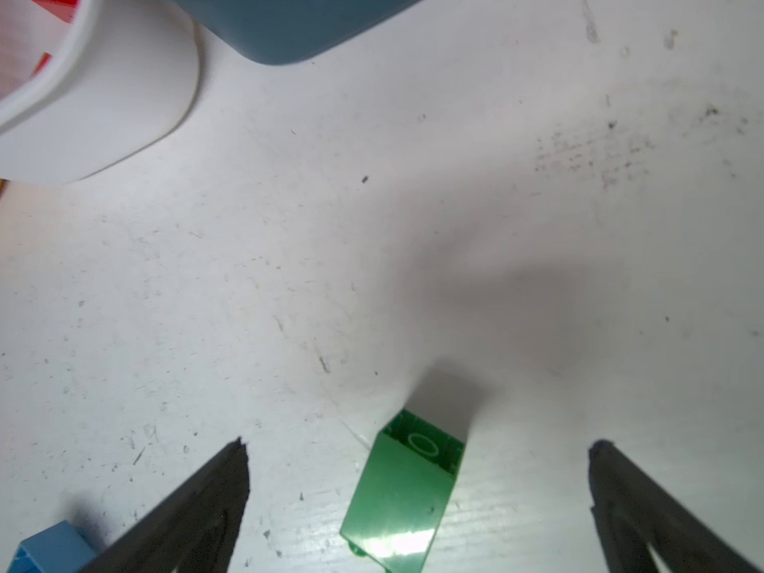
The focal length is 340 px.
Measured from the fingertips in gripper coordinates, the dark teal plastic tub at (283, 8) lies 5.5 centimeters to the left, 11.2 centimeters up and 11.3 centimeters forward.
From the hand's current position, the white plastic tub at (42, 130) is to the left.
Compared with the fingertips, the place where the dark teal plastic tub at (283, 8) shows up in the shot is higher.
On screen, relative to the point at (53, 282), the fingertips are lower.
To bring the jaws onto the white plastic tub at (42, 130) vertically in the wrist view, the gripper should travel 6.7 centimeters up.
